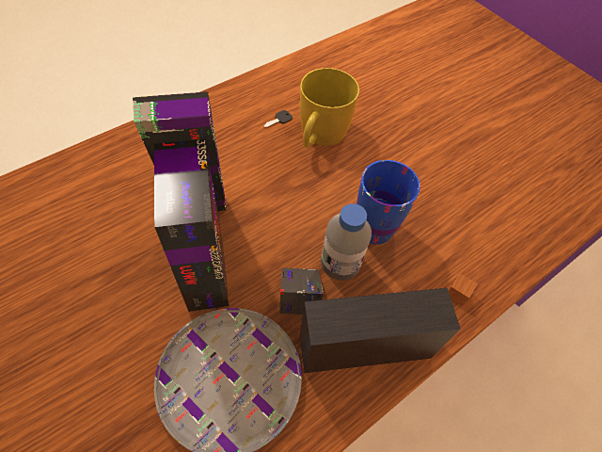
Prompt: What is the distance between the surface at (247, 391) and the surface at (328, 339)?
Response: 129 mm

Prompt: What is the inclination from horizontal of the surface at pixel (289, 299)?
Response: 90 deg

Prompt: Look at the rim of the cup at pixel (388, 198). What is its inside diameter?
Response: 67 mm

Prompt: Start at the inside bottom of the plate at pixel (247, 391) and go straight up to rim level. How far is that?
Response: 11 mm

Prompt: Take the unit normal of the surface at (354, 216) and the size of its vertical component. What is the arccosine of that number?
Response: 0 deg

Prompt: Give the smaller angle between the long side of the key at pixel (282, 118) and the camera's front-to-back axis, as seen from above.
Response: 48 deg

